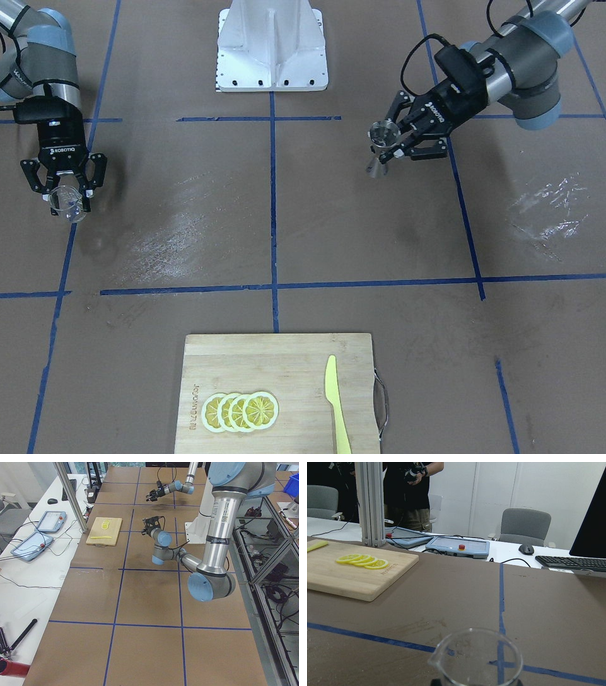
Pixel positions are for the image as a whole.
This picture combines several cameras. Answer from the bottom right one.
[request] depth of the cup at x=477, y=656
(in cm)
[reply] 18.0
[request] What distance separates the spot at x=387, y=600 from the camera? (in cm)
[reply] 40.7
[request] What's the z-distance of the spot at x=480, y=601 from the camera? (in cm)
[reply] 43.2
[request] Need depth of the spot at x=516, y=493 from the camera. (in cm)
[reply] 231.0
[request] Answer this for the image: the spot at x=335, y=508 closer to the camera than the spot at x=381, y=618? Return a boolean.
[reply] false
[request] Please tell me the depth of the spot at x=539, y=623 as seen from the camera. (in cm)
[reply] 38.1
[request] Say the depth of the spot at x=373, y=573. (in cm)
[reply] 46.8
